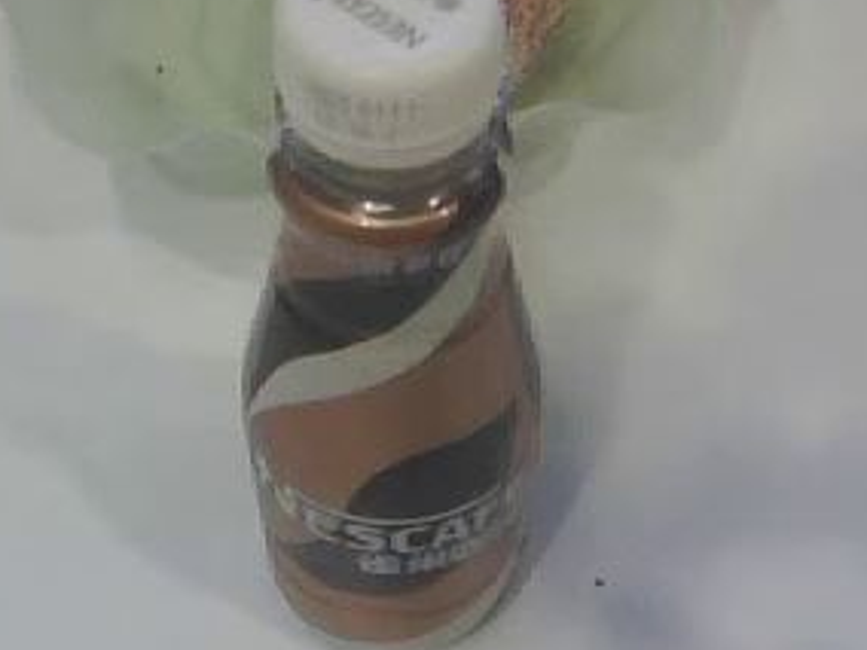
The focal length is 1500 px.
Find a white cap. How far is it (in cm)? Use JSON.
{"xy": [389, 38], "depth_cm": 20.1}
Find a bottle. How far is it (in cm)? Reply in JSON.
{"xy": [389, 364], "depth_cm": 24.4}
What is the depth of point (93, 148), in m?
0.347
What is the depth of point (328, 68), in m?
0.201
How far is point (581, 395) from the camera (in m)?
0.369
